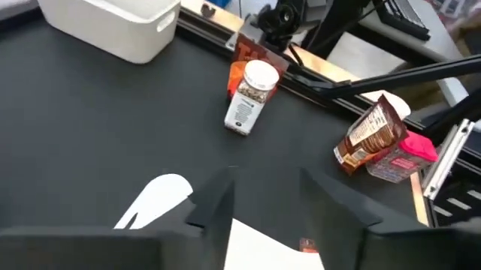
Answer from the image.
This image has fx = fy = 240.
Moving forward 40 cm, would the gripper's fingertips go farther than the red-brown spice packet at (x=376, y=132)? (yes/no)
Yes.

Suppose the gripper extends 10 cm forward. Do the fingertips end up short of the point level with the bright pink-lidded spice box at (x=411, y=156)? (yes/no)
Yes.

keeping the gripper still, which horizontal direction in the frame should the bright pink-lidded spice box at (x=411, y=156) go to line up with it?
Left.

